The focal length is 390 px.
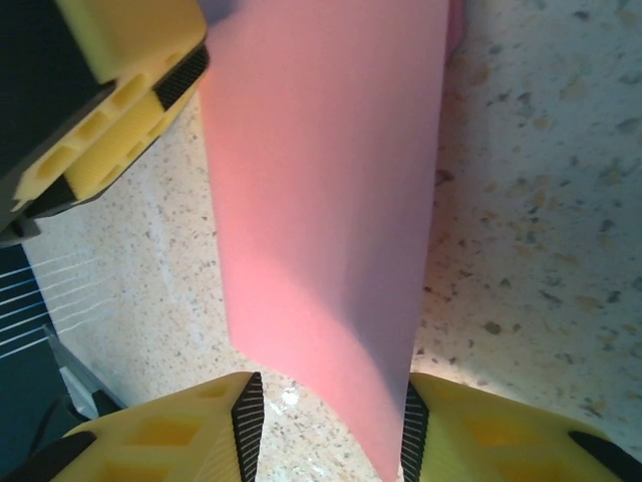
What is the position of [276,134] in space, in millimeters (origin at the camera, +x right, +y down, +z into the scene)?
(-14, -33, 117)

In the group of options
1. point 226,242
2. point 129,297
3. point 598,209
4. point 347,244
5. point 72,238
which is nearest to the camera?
point 598,209

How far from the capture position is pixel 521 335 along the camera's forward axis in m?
0.086

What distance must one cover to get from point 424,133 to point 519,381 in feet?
0.199

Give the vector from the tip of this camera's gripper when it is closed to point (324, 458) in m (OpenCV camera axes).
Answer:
(-0.001, 0.053, 0.067)

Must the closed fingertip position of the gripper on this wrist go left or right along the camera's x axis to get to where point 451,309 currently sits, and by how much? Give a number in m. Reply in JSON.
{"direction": "right", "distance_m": 0.030}

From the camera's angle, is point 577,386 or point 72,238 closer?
point 577,386

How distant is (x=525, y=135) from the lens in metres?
0.073

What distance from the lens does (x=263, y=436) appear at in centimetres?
19.2

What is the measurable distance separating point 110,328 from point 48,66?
0.299 meters

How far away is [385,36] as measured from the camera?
0.084 m

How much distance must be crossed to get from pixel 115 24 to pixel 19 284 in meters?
0.594

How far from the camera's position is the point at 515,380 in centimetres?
9.1

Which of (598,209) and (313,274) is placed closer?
(598,209)

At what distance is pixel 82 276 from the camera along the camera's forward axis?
0.329 m

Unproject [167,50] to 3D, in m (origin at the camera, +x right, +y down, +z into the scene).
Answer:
(-0.035, -0.043, 0.086)

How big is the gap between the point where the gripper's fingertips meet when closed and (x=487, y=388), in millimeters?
39

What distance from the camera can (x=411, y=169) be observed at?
9.1 cm

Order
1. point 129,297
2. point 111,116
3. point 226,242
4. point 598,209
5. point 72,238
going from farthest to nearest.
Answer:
point 72,238 → point 129,297 → point 226,242 → point 111,116 → point 598,209

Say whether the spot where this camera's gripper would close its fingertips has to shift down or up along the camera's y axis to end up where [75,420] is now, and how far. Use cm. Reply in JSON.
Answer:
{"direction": "down", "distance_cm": 15.3}

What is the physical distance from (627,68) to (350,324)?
0.287ft

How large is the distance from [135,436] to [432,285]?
71 millimetres

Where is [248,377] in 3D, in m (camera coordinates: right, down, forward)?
(-0.016, 0.029, 0.085)

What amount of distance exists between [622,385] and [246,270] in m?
0.116

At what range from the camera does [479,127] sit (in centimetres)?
7.8

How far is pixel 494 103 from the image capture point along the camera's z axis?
7.5cm

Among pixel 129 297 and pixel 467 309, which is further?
pixel 129 297
